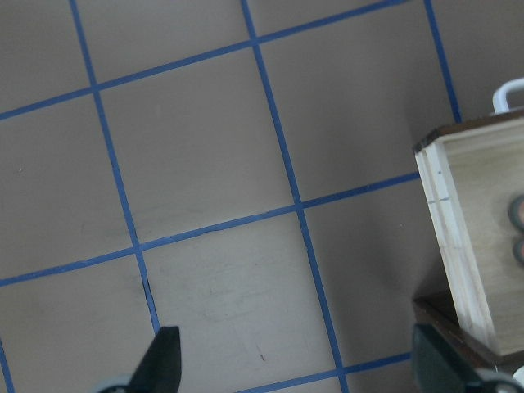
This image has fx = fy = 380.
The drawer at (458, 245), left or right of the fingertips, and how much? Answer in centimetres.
right 17.9 centimetres
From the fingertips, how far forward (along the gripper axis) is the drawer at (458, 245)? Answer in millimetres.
211 millimetres
